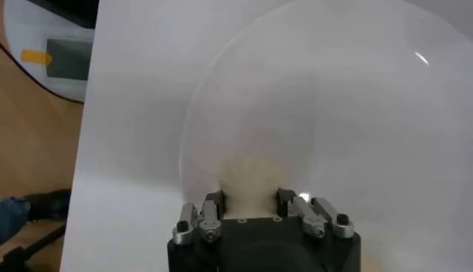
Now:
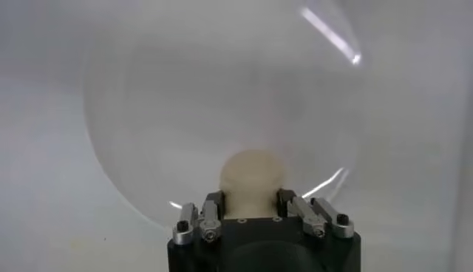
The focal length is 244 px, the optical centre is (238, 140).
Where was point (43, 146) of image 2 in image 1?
[134, 214]
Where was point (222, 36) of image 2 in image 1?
[327, 88]
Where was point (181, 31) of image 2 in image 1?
[281, 85]
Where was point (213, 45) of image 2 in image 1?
[316, 99]
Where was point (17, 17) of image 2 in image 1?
[115, 80]
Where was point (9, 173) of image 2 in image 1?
[101, 242]
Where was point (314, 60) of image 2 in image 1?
[439, 110]
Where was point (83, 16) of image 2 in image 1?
[176, 74]
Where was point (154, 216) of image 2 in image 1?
out of view
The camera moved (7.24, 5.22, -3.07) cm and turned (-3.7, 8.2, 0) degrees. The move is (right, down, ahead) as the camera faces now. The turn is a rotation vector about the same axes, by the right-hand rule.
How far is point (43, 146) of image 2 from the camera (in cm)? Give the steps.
Match in image 1: (134, 214)
Lens distortion: small
With the camera's turn undone = (134, 214) rotated by (3.7, -8.2, 0) degrees = (92, 202)
Shift in y = 202 - 146 = 56 px
Pixels from centre = 202 - 140 = 62 px
Depth = (focal length × move down - pixels from centre × move ahead) / shift = (244 × 5.22 - 62 × (-3.07)) / 56 = (1273.68 - (-190.34)) / 56 = 1464.02 / 56 = 26.1 cm
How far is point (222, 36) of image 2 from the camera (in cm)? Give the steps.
Match in image 1: (327, 88)
Lens distortion: small
With the camera's turn undone = (327, 88) rotated by (3.7, -8.2, 0) degrees = (290, 74)
Shift in x = 290 - 222 = 68 px
Pixels from centre = 290 - 238 = 52 px
Depth = (focal length × move right - pixels from centre × move ahead) / shift = (244 × 7.24 - 52 × (-3.07)) / 68 = (1766.56 - (-159.64)) / 68 = 1926.2 / 68 = 28.3 cm
